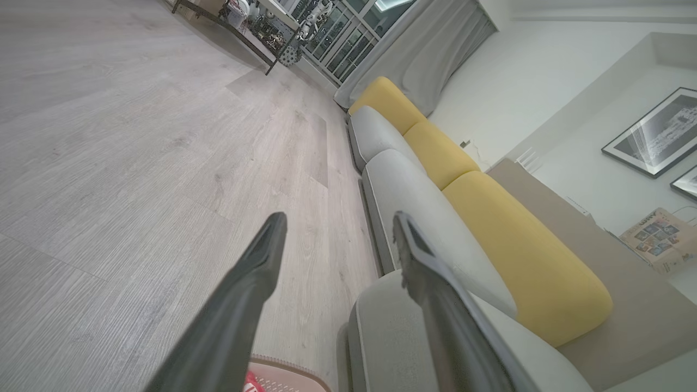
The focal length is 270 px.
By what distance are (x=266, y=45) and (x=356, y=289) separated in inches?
107.51

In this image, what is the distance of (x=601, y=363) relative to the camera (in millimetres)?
1056

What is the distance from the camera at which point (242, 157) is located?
3.563 ft

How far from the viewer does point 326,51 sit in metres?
3.496

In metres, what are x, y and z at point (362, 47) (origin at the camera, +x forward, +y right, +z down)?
(3.530, 0.222, -1.854)

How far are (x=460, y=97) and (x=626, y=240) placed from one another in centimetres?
222.9

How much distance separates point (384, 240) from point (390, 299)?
577 millimetres

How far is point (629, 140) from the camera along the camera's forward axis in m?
1.762

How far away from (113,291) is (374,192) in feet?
4.150

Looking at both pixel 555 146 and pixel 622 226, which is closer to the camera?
pixel 622 226

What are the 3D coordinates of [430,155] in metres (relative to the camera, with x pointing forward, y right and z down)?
(2.351, 0.746, -0.279)

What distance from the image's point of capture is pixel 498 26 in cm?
327.6

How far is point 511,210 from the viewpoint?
1.522 m

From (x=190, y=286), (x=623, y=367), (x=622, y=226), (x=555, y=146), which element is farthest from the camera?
(x=555, y=146)

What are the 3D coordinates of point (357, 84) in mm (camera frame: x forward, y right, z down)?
(3403, 143, -1314)

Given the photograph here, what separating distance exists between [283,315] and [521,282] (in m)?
1.148

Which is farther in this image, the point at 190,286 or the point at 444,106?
the point at 444,106

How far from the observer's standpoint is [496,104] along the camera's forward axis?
2.582 metres

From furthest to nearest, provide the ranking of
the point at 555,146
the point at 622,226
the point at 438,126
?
the point at 438,126 → the point at 555,146 → the point at 622,226

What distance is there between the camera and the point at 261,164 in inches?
45.16

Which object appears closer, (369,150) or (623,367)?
(623,367)

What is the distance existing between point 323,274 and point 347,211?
526 mm

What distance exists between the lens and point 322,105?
9.065 feet
